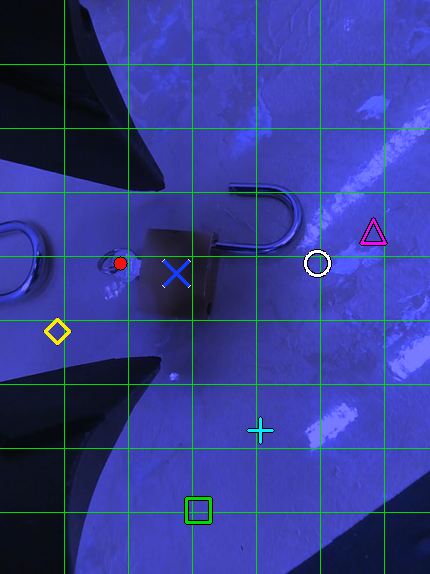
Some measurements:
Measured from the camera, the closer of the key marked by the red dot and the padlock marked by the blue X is the padlock.
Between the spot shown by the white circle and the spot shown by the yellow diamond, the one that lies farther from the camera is the spot shown by the yellow diamond.
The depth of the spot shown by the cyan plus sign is 14.4 cm.
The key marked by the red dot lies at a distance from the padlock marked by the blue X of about 3.8 cm.
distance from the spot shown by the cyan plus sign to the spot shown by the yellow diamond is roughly 11.4 cm
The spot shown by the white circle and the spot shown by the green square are 11.9 cm apart.
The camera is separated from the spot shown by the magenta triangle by 13.0 cm.
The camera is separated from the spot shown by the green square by 15.4 cm.
